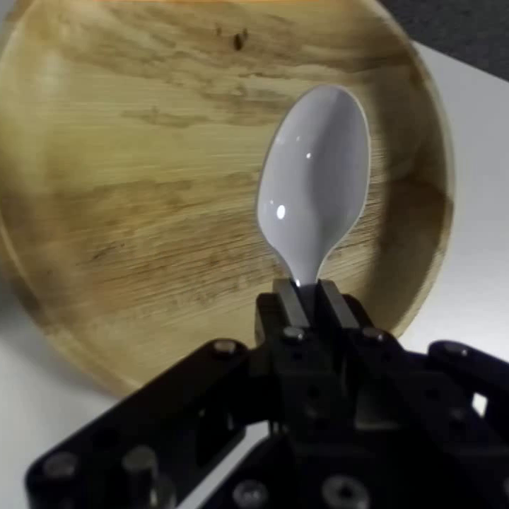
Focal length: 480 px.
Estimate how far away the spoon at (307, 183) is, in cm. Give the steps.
True size ≈ 3.8 cm
Opposite edges: (261, 173), (365, 196)
Size in pixels = √((365 − 261)² + (196 − 173)²) = 107 px
Distance = focal length × true size / size in pixels = 480 × 3.8 / 107 = 17.0 cm
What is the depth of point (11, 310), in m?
0.23
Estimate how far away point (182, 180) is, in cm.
25.7
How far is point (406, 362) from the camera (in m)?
0.11
